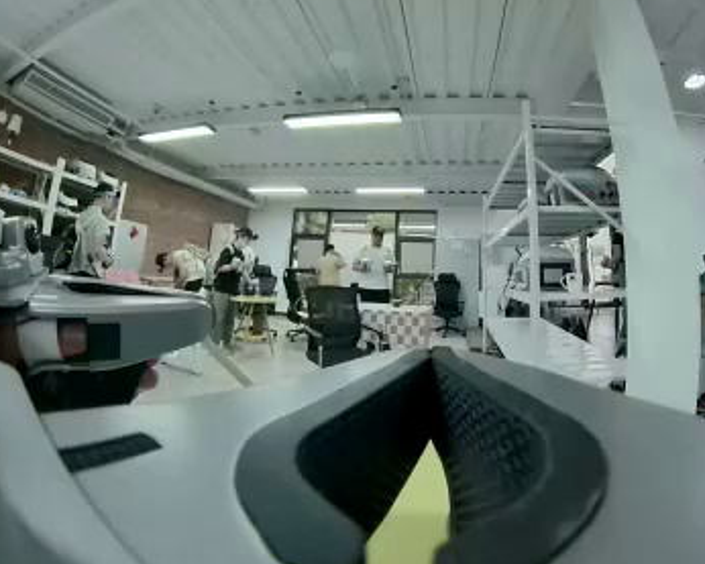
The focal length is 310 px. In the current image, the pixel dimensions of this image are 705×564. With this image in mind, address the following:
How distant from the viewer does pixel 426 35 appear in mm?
1732

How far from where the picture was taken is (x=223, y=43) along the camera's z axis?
210.2 cm

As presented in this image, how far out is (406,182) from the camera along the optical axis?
458.1cm

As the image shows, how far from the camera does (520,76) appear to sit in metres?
1.981

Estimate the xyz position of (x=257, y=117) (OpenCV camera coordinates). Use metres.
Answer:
(-1.142, -1.763, 3.161)

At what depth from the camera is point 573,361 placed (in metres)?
1.428

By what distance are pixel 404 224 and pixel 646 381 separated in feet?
13.681

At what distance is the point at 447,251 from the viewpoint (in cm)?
499.0

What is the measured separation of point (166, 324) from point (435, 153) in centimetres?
449.8

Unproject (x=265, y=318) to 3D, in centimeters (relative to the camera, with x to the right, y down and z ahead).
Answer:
(-106.8, 46.5, 399.8)

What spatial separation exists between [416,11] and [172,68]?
245.9cm

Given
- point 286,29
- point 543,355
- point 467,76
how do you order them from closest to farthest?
1. point 543,355
2. point 286,29
3. point 467,76

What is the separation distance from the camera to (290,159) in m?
4.818

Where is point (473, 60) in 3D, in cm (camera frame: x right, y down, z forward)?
(91.8, -177.4, 191.0)

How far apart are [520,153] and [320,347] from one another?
73.15 inches

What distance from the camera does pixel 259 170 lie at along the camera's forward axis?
16.875 feet

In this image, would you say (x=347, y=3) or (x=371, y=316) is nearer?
(x=347, y=3)

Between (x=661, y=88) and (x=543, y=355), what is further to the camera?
(x=543, y=355)

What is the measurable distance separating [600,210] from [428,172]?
3.662 meters

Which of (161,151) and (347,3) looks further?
(161,151)

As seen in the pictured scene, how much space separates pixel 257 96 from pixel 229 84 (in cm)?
33.0

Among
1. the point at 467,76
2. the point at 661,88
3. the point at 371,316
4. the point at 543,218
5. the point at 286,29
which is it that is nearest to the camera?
the point at 661,88

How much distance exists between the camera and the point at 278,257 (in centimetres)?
536.1
